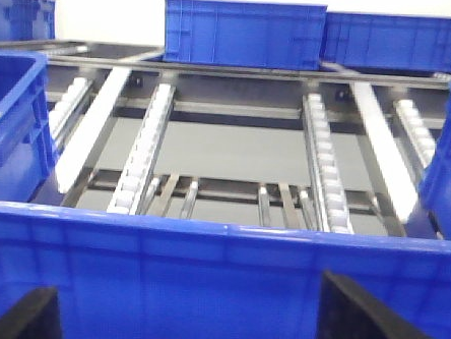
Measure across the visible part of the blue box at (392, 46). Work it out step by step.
Physical span ≈ 15.4 cm
Edge pixels: (392, 68), (394, 15)
Span in the image = √((394 - 392)² + (68 - 15)²) = 53 px
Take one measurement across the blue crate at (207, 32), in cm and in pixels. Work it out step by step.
Physical span ≈ 39.9 cm
Edge pixels: (165, 31), (321, 38)
Span in the image = √((321 - 165)² + (38 - 31)²) = 156 px
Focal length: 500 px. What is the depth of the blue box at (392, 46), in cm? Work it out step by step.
Distance from the camera = focal length × physical span / span in the image = 500 × 15.4 / 53 = 145.3 cm
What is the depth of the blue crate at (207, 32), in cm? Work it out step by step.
Distance from the camera = focal length × physical span / span in the image = 500 × 39.9 / 156 = 127.9 cm
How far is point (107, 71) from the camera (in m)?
1.005
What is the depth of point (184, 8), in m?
1.263
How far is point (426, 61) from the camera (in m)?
1.537
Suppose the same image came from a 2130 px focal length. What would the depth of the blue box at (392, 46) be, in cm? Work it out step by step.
Distance from the camera = focal length × physical span / span in the image = 2130 × 15.4 / 53 = 618.9 cm
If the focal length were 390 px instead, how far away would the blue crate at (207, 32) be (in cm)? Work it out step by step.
Distance from the camera = focal length × physical span / span in the image = 390 × 39.9 / 156 = 99.8 cm
